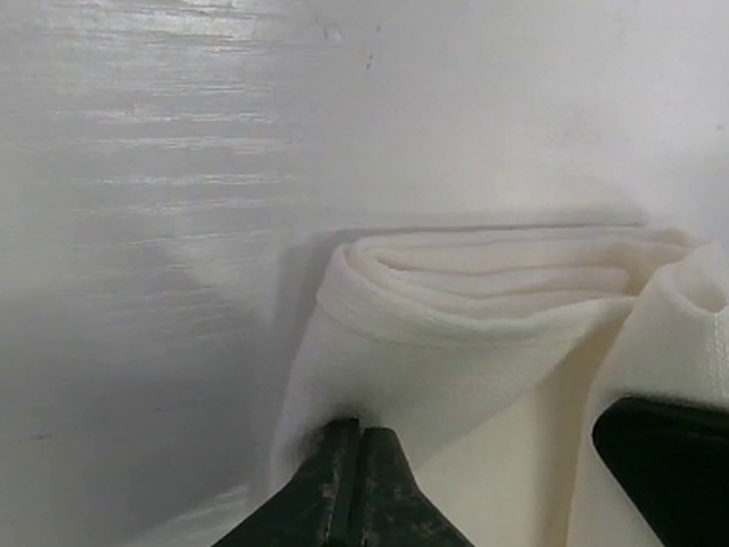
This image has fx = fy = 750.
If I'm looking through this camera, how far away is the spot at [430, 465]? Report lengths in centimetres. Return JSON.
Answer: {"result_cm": 16.1}
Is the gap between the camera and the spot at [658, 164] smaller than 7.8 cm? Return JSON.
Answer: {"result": false}
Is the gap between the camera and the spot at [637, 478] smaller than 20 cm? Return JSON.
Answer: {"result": true}
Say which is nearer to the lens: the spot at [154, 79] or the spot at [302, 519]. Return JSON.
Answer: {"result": "spot at [302, 519]"}
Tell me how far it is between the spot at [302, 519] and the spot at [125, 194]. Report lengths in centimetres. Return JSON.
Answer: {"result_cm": 5.7}
